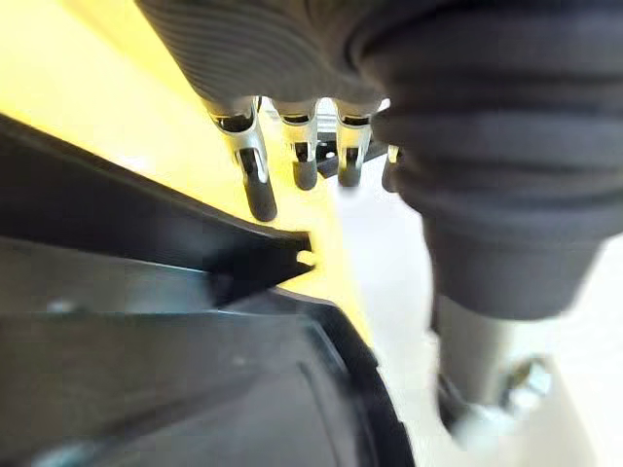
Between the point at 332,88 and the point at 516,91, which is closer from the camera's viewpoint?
the point at 516,91

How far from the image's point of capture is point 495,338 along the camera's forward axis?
0.09 meters

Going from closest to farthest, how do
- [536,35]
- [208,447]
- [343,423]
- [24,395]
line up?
1. [536,35]
2. [24,395]
3. [208,447]
4. [343,423]

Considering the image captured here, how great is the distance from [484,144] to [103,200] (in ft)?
0.52

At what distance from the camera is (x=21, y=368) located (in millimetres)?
77

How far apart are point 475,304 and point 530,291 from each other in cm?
1.3

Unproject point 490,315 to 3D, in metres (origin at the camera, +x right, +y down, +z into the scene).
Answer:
(0.046, 0.018, 0.083)

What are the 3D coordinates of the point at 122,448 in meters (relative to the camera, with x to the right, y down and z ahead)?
(-0.059, 0.060, 0.092)

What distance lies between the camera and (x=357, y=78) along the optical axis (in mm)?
66

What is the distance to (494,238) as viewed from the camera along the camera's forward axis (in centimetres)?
6.4

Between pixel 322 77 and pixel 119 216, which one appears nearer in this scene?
pixel 322 77

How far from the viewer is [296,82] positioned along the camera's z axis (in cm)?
8.5

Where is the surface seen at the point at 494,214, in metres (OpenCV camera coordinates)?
(0.035, -0.007, 0.060)

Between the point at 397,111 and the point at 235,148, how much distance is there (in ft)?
0.31

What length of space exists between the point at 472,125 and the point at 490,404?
0.10m

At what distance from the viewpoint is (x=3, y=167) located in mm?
113

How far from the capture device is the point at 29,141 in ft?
0.36

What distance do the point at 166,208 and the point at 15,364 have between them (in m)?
0.10

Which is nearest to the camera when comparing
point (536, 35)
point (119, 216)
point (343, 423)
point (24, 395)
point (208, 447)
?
point (536, 35)

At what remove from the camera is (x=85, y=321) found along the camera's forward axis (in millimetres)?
95

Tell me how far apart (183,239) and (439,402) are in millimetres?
159

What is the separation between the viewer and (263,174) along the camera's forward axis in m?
0.15

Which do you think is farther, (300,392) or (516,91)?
(300,392)
